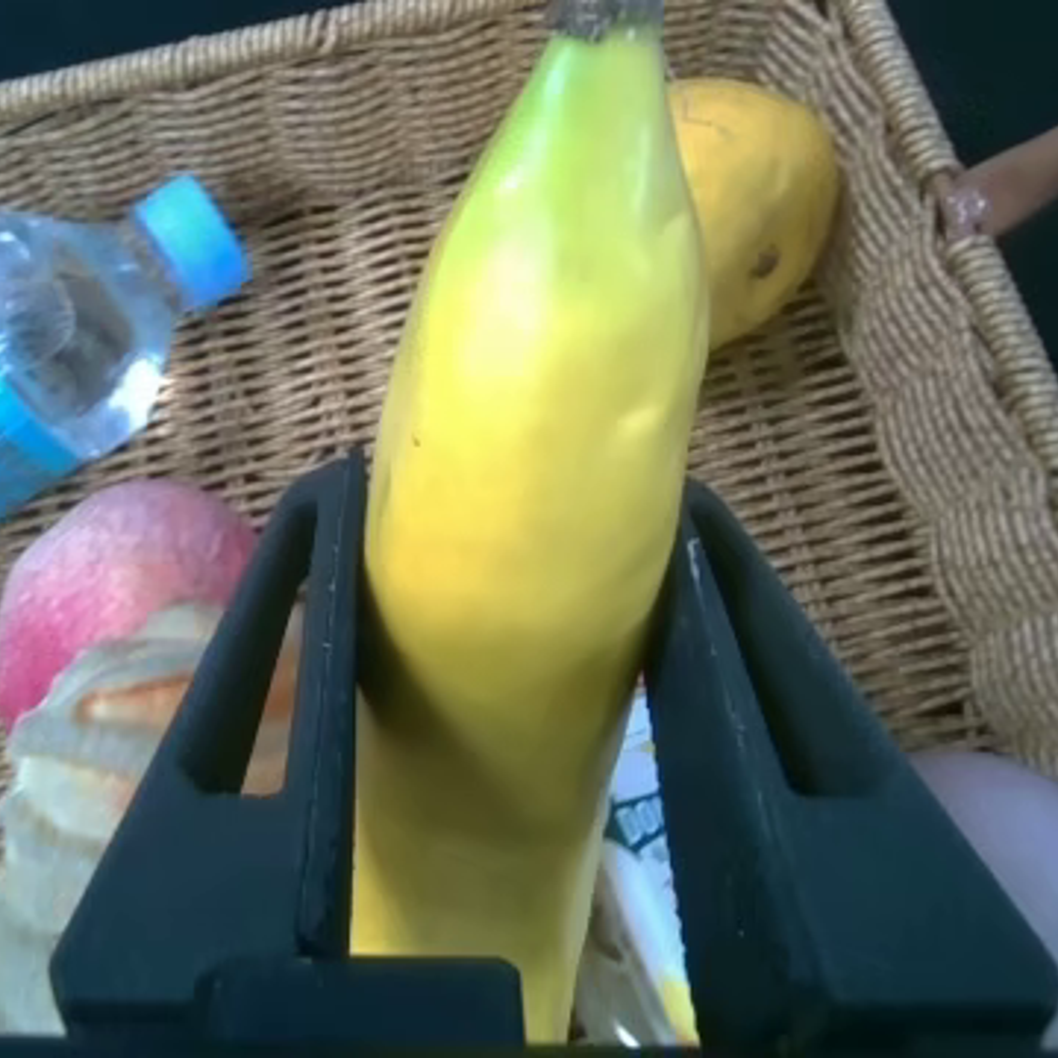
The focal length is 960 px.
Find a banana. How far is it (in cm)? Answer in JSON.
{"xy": [533, 442], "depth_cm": 9.3}
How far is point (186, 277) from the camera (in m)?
0.253
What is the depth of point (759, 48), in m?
0.269
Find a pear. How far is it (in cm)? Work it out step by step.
Location: (759, 183)
Opposite edges: (746, 84), (781, 305)
Span in pixels = sqrt((781 - 746)^2 + (305 - 84)^2) = 224 px
True span: about 5.5 cm
Depth = focal length * true span / span in pixels = 960 * 5.5 / 224 = 23.6 cm
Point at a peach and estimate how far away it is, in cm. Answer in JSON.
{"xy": [121, 589], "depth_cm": 19.7}
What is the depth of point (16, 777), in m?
0.170
